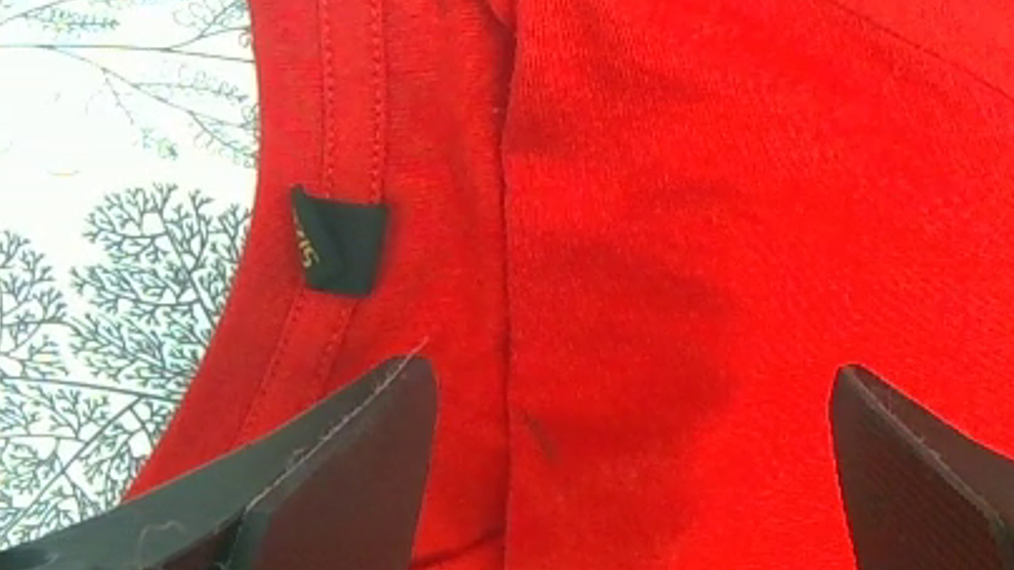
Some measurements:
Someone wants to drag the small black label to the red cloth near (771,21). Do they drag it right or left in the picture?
right
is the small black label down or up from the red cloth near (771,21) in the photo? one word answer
down
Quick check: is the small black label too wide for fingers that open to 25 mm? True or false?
false
